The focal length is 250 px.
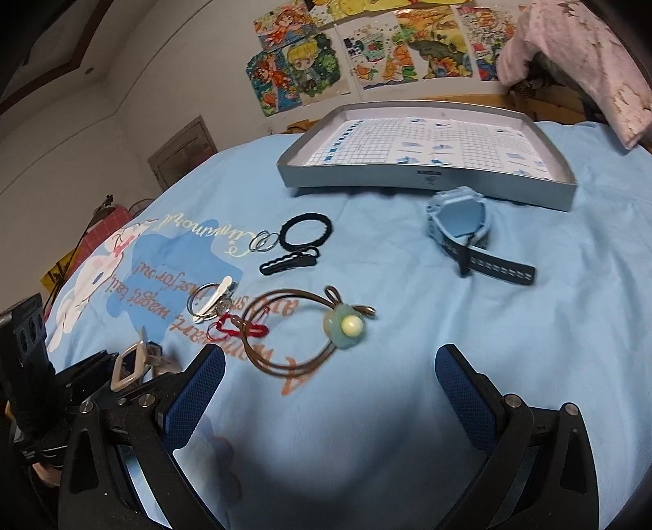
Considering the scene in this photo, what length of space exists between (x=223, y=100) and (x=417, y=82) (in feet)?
3.58

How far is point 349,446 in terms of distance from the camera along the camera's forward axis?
3.68 inches

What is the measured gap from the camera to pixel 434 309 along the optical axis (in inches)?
5.50

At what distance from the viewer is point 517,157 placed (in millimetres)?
231

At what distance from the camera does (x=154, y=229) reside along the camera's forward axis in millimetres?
318

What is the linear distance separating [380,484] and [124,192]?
8.605ft

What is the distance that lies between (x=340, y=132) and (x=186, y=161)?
1.75 m

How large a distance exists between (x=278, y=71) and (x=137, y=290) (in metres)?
1.26

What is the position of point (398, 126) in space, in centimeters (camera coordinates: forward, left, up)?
(34.4, -11.4, 24.2)

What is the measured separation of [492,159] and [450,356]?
280 mm

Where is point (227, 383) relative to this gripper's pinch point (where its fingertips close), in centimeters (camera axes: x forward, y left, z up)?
(0.1, 6.0, -2.7)

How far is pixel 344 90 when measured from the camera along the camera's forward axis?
0.94 meters

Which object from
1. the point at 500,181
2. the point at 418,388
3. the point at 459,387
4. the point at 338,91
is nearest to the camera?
the point at 459,387

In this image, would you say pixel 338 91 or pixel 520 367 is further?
pixel 338 91

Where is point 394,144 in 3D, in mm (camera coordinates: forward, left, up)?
(308, -92, 182)

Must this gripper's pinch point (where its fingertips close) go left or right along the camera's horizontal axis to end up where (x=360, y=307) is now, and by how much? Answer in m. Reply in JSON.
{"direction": "right", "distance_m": 0.019}

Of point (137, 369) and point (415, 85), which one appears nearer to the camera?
point (137, 369)

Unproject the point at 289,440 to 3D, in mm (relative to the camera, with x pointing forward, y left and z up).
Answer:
(100, 18, -78)

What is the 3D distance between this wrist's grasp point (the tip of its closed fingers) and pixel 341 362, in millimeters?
12

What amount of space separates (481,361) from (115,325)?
33.5 centimetres

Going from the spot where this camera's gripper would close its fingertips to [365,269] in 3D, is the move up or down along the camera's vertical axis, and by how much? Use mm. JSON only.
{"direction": "up", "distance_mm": 41}

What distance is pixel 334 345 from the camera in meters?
0.14

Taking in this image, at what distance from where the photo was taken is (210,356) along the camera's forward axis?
93 mm

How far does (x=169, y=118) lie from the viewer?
1321mm

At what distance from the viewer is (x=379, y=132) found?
0.34 meters

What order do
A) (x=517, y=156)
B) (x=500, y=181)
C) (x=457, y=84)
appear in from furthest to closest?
(x=457, y=84) → (x=517, y=156) → (x=500, y=181)

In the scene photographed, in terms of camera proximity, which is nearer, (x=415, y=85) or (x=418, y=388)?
(x=418, y=388)
